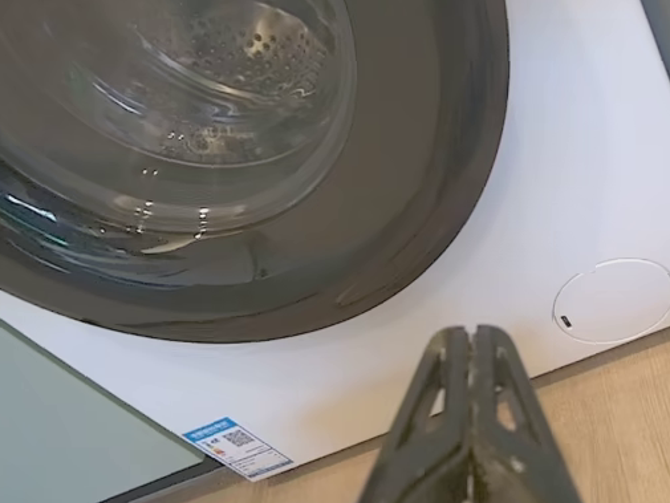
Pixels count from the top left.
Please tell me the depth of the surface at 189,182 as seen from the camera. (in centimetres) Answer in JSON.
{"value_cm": 54.5}

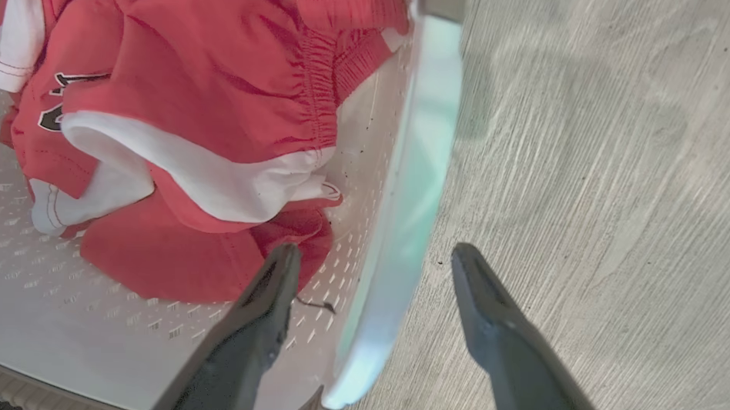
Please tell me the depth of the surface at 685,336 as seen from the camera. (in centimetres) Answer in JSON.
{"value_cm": 23.1}

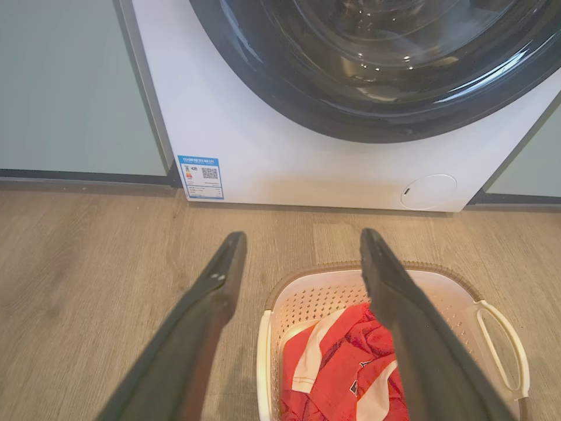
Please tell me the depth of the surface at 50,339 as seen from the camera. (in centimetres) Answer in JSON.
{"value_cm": 44.4}

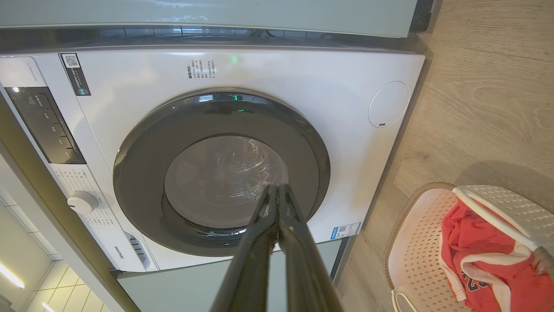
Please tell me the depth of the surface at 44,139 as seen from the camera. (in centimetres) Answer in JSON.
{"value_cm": 42.2}

